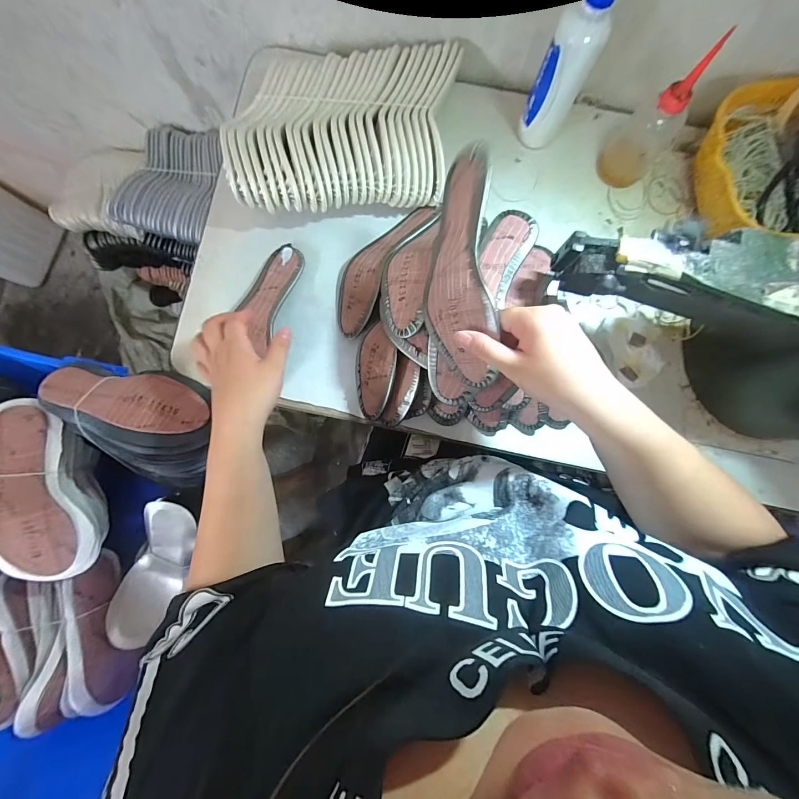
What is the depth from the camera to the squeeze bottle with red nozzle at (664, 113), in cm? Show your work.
Edge pixels: (735, 26), (605, 182)
Physical size across the line of sight: about 24.9 cm
Size in pixels = sqrt((735 - 605)^2 + (182 - 26)^2) = 203 px
Focal length: about 350 px
Distance = focal length * physical size / size in pixels = 350 * 24.9 / 203 = 42.9 cm
